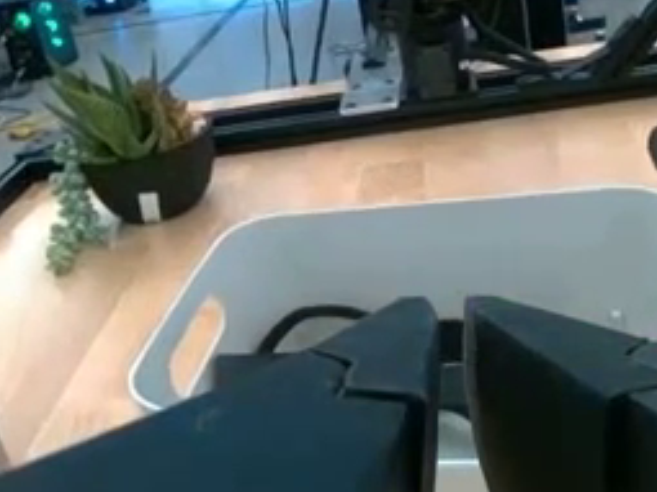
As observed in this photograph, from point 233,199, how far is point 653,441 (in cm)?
57.4

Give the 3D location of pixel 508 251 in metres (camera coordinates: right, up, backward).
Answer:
(0.079, -0.002, -0.365)

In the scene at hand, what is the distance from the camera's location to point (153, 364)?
30.4 cm

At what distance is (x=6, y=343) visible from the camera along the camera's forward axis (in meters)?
0.497

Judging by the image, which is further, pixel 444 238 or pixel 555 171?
pixel 555 171

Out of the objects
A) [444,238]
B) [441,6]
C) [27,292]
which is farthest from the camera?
[441,6]

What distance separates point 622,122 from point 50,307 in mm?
422

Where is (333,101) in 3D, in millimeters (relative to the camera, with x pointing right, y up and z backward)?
(5, 129, -735)

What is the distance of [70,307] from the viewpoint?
0.524 metres

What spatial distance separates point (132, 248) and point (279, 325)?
224 millimetres

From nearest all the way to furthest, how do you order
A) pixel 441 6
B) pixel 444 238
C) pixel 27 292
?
pixel 444 238 < pixel 27 292 < pixel 441 6

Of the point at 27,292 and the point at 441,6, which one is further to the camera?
the point at 441,6

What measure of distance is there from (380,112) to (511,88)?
110 mm

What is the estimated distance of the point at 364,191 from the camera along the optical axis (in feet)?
1.940

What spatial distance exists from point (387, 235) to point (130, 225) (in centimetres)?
29.7

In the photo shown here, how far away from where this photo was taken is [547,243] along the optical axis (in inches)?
14.16

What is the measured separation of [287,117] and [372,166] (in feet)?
0.400

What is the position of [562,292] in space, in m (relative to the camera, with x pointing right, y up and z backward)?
(0.104, -0.020, -0.367)

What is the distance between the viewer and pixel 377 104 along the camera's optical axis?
692mm

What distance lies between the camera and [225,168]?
68.5 centimetres

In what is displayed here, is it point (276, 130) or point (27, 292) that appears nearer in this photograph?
point (27, 292)

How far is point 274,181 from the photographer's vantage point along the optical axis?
643 millimetres

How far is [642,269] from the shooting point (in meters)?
0.348
